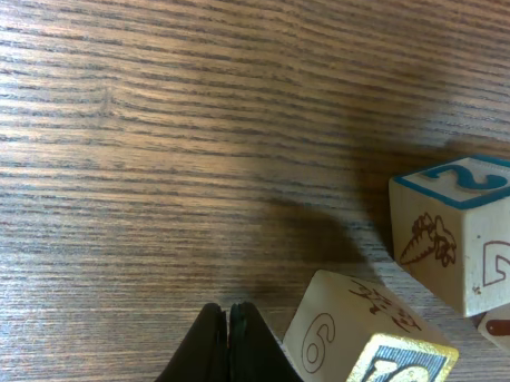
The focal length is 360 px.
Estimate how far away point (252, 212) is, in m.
0.102
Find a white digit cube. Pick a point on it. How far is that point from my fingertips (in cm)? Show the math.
Where the fingertips would meet: at (230, 321), depth ≈ 9.5 cm
White digit cube: at (480, 205), depth ≈ 8.1 cm
Forward = object depth − fingertip depth = 8.1 − 9.5 = -1.4 cm
Right of the fingertips ≈ 5.7 cm
Down from the fingertips ≈ -3.1 cm
Distance = √(forward² + right² + down²) = √((-1.4)² + 5.7² + (-3.1)²) = 6.6 cm
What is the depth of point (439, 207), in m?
0.088
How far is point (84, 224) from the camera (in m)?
0.093
